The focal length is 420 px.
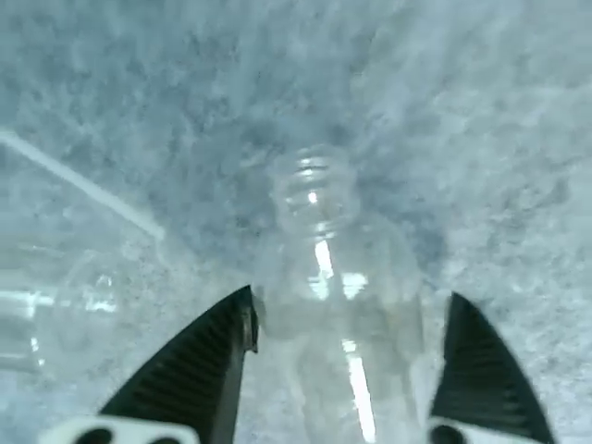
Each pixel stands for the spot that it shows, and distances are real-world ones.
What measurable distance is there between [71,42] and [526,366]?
165 millimetres

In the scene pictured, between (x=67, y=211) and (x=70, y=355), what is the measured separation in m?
0.07

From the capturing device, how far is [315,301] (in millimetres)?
125

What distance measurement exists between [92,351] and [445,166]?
0.15 m

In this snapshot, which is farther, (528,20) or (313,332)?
(313,332)

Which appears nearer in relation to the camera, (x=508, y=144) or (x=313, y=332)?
(x=508, y=144)

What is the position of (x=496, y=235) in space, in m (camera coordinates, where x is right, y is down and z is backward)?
(0.053, 0.004, -0.116)

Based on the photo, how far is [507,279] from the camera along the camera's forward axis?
12.3cm

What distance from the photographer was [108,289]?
0.475 ft

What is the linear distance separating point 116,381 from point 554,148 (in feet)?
0.57

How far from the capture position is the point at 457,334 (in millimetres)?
101

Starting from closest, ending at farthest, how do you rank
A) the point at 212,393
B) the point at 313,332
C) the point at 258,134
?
1. the point at 212,393
2. the point at 258,134
3. the point at 313,332

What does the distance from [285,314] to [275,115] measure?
0.06 metres

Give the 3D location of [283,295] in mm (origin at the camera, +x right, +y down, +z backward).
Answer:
(-7, 22, -126)

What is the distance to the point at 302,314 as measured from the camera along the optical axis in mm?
128

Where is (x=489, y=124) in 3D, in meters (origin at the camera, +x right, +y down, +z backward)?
(0.044, -0.024, -0.102)

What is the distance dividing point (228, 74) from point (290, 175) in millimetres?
30

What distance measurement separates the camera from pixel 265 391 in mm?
161

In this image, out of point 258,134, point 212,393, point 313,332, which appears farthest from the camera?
point 313,332

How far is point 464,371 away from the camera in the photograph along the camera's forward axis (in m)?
0.09

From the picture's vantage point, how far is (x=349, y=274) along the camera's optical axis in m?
0.12

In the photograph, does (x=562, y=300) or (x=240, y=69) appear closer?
(x=240, y=69)

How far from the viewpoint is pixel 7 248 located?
0.14m
